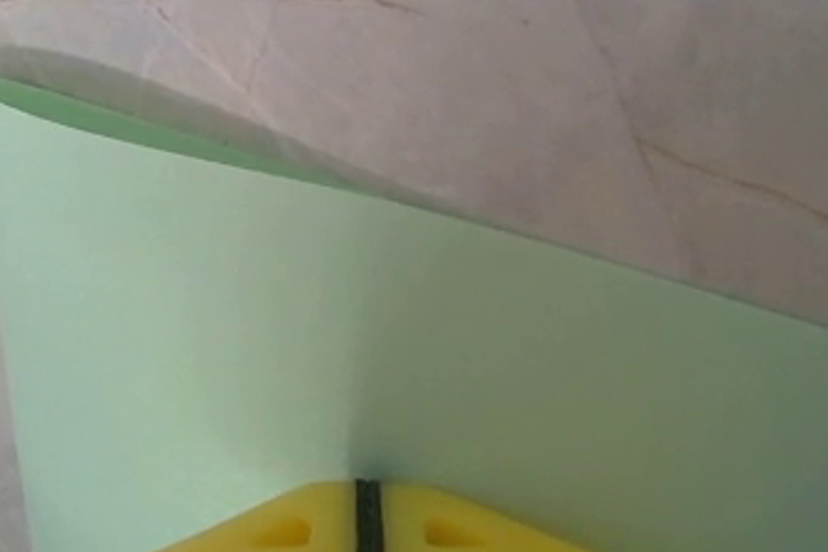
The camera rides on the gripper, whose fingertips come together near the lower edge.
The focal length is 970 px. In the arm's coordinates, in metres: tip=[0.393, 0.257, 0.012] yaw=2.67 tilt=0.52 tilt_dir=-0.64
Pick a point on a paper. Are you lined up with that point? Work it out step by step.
Paper: pixel (234, 327)
Spot straight below the gripper: (378, 525)
Gap right in the picture ≈ -0.014 m
Gap up in the picture ≈ 0.020 m
Picture right, in the arm's axes = (cos(yaw), sin(yaw)) = (cos(2.67), sin(2.67)) = (-0.891, 0.454)
Picture up, in the arm's axes = (-sin(yaw), cos(yaw)) = (-0.454, -0.891)
Move = gap right × picture right + gap up × picture up = -0.014 × (-0.891, 0.454) + 0.020 × (-0.454, -0.891) = (0.003, -0.024) m
Goal = tip + move = (0.393, 0.257) + (0.003, -0.024) = (0.396, 0.233) m
Length of the move = √(0.003² + (-0.024)²) = 0.024 m
Lined up (within 0.02 m)? 0.024 ≥ 0.02, so no
